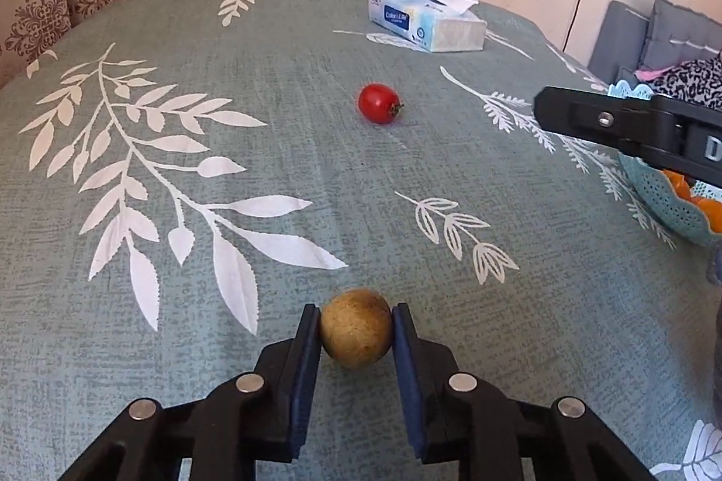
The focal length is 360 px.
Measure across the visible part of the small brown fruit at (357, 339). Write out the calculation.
Physical size ≈ 2.6 cm
Endpoints: (350, 289), (361, 368)
Size in the image = √((361 - 350)² + (368 - 289)²) = 80 px
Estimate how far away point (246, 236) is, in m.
0.167
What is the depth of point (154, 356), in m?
0.119
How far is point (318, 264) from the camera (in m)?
0.163
